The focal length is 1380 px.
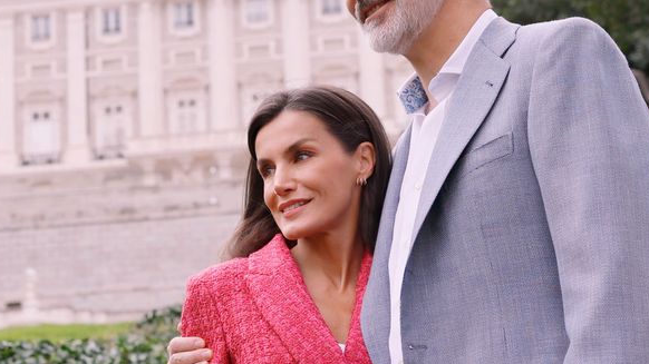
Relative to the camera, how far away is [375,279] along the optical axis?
8.33 feet

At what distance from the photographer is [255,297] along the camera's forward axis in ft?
8.66

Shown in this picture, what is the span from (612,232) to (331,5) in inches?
2097

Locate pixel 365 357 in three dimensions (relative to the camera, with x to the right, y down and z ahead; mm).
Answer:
(75, 327, 2569)

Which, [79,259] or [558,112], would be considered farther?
[79,259]

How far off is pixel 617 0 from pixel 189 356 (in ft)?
44.6

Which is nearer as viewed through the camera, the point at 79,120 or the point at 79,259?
the point at 79,259

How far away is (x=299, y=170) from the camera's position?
276 cm

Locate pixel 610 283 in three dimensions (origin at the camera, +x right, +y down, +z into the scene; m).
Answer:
(0.43, 0.15, 2.14)

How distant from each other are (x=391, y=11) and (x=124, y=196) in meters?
36.3

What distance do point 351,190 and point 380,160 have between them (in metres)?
0.11

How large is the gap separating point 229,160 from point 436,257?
158 feet

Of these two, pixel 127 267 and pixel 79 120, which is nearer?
pixel 127 267

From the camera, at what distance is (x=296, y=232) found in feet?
8.90

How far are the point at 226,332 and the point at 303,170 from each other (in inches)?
14.3

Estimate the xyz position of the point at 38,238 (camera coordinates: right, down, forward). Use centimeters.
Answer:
(-702, 139, 3353)

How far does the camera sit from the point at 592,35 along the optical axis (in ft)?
7.80

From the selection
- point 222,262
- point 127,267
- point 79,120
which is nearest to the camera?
point 222,262

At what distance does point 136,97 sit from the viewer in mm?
55109

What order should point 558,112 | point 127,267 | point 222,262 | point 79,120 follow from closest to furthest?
point 558,112 < point 222,262 < point 127,267 < point 79,120

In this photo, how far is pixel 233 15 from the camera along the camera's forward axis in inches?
2169

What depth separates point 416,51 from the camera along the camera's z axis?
2.67 metres

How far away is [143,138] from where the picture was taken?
52.1 metres
